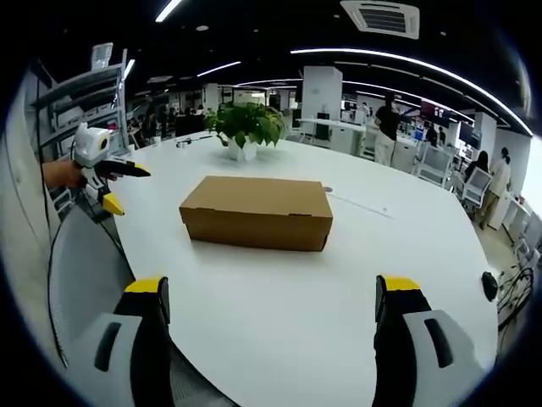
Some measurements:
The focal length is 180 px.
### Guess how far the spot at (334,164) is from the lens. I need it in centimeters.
84.5 cm.

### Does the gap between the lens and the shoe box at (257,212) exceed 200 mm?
Yes.

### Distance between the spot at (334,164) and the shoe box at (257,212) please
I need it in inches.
26.1 in.

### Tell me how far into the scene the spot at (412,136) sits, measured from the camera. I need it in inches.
146.1 in.

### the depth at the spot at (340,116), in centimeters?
488.8 cm.

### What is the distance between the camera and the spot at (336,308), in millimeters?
239 mm.

